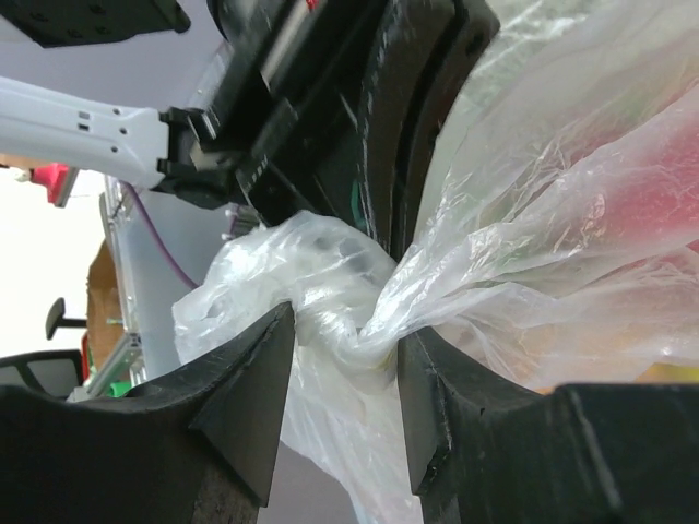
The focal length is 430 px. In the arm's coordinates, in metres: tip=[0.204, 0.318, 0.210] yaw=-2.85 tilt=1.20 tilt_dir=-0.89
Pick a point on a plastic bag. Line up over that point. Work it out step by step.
Plastic bag: at (552, 262)
Spot straight below the gripper: (342, 312)
Offset right in the picture ≈ 0.021 m
Offset up in the picture ≈ 0.030 m
Picture right, in the arm's axes = (cos(yaw), sin(yaw)) = (cos(-2.85), sin(-2.85)) = (-0.958, -0.287)
Picture up, in the arm's axes = (-sin(yaw), cos(yaw)) = (0.287, -0.958)
Move = offset right · picture right + offset up · picture up = 0.021 · (-0.958, -0.287) + 0.030 · (0.287, -0.958) = (-0.012, -0.035) m
New position = tip + move = (0.204, 0.318) + (-0.012, -0.035) = (0.192, 0.283) m
Length of the move = √((-0.012)² + (-0.035)²) = 0.037 m
Lined up before moving (within 0.02 m)? 0.037 ≥ 0.02, so no
